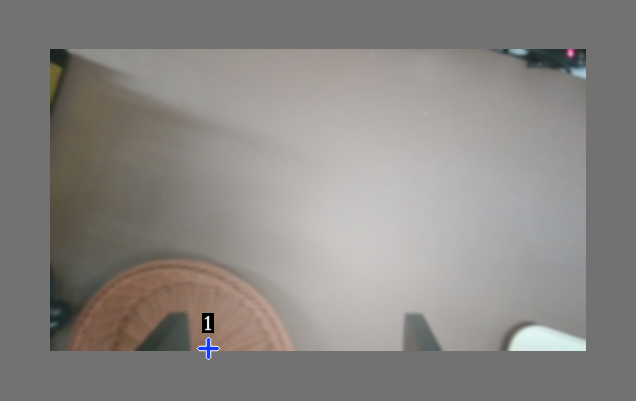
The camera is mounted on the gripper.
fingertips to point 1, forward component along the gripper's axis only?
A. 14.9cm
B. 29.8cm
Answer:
B.
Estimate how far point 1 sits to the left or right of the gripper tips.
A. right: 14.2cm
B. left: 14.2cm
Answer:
B.
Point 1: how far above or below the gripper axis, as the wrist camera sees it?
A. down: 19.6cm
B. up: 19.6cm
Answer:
A.
